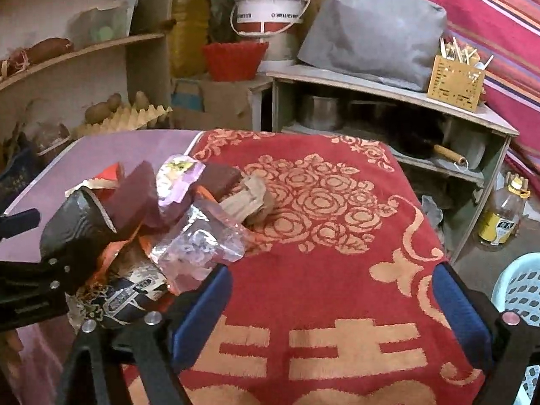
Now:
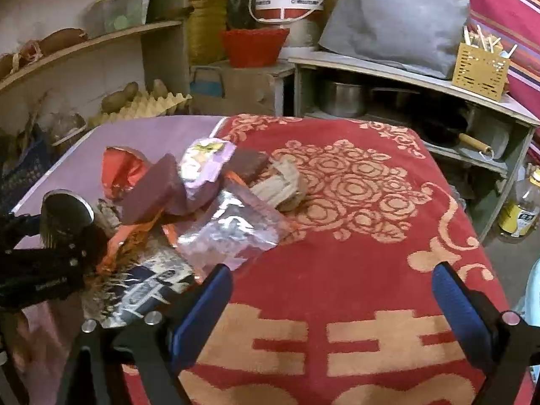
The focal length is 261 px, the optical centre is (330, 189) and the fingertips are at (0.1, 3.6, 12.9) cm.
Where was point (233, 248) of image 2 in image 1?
[203, 259]
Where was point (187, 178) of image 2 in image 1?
[159, 195]
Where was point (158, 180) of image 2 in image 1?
[138, 193]
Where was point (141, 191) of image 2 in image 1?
[121, 204]
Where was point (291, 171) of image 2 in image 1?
[258, 186]
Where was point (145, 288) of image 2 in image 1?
[122, 295]
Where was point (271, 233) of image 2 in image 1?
[237, 245]
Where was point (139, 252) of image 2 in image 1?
[118, 263]
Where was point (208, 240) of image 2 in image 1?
[179, 251]
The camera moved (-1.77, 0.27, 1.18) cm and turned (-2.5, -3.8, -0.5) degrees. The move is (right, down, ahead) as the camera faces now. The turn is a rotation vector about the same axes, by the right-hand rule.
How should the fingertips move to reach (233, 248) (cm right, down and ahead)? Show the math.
Same point in image 1: (203, 259)
Lens distortion: too large to triangulate
Depth ≈ 18.9 cm
Right of the camera ≈ -7.5 cm
Down from the camera ≈ 4.5 cm
Offset = (right, down, depth) − fingertips = (-7.5, 4.5, 18.9) − (0.1, 3.6, 12.9) = (-7.6, 0.9, 6.0) cm
Between the fingers? no
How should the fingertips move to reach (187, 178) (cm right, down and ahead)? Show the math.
Same point in image 1: (159, 195)
Lens distortion: too large to triangulate
Depth ≈ 19.8 cm
Right of the camera ≈ -12.2 cm
Down from the camera ≈ -1.0 cm
Offset = (right, down, depth) − fingertips = (-12.2, -1.0, 19.8) − (0.1, 3.6, 12.9) = (-12.3, -4.6, 6.9) cm
Between the fingers? no
